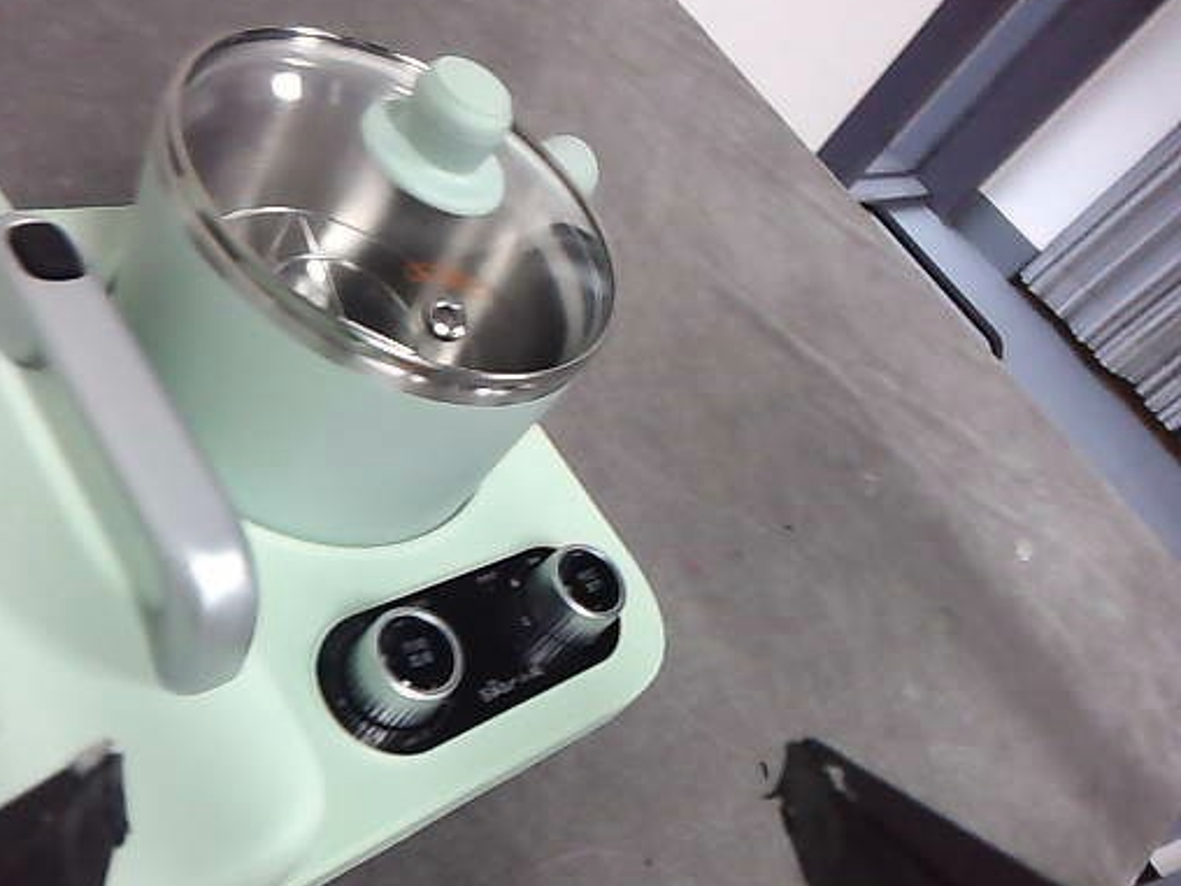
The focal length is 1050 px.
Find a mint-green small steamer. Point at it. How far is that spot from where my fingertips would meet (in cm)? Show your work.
Where the fingertips would meet: at (463, 777), depth ≈ 12.3 cm
Mint-green small steamer: at (382, 347), depth ≈ 29.4 cm
Forward = object depth - fingertip depth = 29.4 - 12.3 = 17.1 cm
Right of the fingertips ≈ -2.1 cm
Down from the fingertips ≈ -7.9 cm
Total distance = sqrt(forward^2 + right^2 + down^2) = sqrt(17.1^2 + (-2.1)^2 + (-7.9)^2) = 19.0 cm
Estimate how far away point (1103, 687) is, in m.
0.642
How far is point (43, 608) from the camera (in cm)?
26.6
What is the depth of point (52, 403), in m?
0.303
